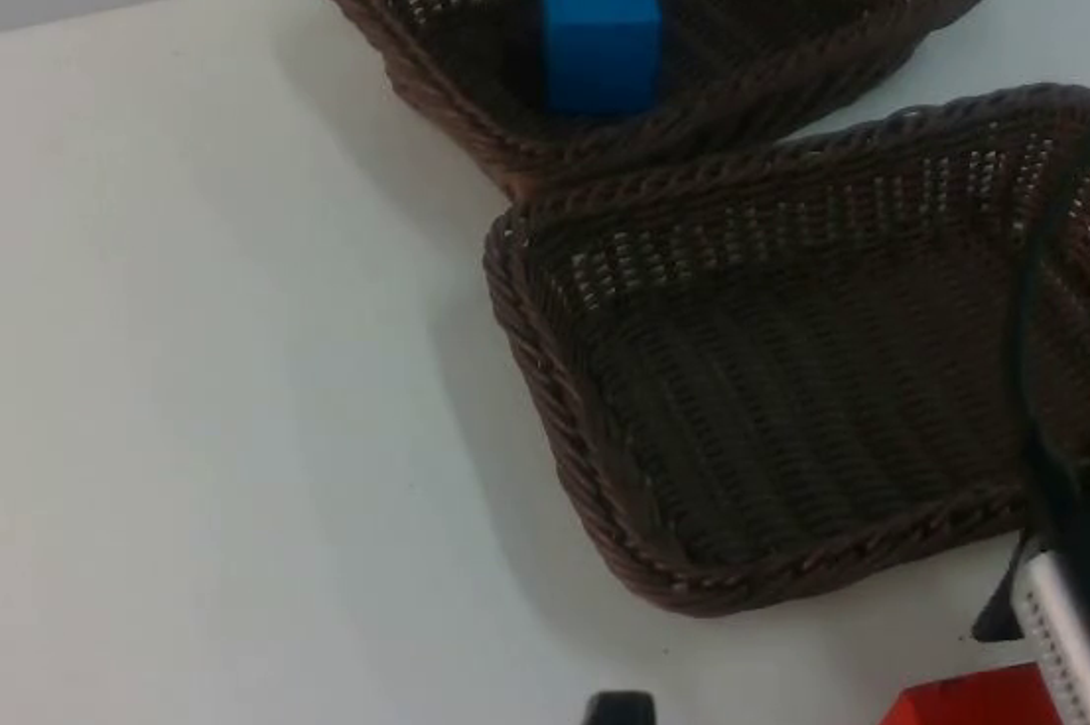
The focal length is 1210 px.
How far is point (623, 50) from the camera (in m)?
0.545
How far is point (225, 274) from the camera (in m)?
0.527
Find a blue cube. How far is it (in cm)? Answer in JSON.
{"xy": [602, 14], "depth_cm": 53.3}
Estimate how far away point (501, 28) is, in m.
0.607
